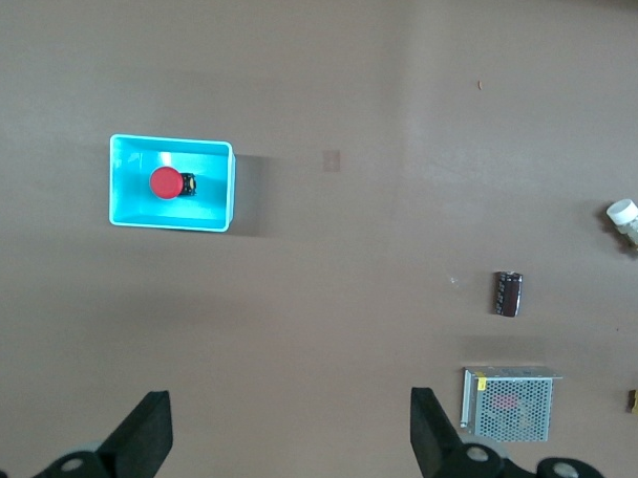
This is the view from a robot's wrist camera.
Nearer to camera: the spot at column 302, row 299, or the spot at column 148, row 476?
the spot at column 148, row 476
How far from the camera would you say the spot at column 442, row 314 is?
~59.3 centimetres
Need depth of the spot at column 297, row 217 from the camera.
~57.1 centimetres
